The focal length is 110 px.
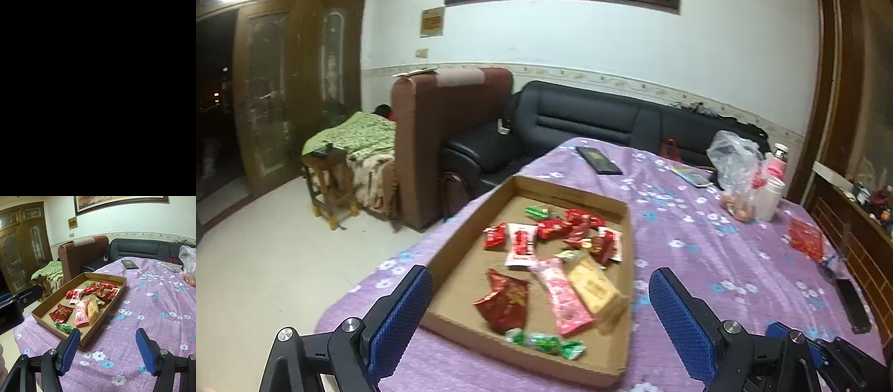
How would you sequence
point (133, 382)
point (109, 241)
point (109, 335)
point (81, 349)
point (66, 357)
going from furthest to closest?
point (109, 241)
point (109, 335)
point (81, 349)
point (133, 382)
point (66, 357)

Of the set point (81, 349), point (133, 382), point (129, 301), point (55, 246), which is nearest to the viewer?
point (133, 382)

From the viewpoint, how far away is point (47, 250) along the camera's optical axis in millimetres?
2960

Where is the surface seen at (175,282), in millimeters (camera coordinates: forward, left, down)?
(394, -346, -60)

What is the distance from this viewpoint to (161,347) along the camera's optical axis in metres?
0.18

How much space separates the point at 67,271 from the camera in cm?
148.4

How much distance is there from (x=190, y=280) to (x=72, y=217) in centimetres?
270.4

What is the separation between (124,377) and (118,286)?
33.4cm

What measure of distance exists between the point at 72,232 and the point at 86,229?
47.1 centimetres

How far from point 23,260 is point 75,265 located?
2084 mm

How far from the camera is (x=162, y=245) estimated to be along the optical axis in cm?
124.8

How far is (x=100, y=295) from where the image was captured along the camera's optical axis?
34.4 cm

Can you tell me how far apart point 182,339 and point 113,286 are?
0.30 metres

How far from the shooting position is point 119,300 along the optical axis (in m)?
0.35

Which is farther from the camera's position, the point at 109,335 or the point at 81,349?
the point at 109,335

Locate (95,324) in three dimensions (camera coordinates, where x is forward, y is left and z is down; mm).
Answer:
(235, 7, 68)

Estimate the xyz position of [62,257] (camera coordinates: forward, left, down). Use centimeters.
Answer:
(139.0, 50.3, -50.8)

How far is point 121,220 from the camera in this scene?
1584mm

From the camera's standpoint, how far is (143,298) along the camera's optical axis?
34.6cm

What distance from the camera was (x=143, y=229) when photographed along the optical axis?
1.46 m

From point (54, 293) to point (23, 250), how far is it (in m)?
3.01

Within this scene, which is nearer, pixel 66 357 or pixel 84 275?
pixel 66 357

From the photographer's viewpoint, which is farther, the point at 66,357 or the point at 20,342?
the point at 20,342
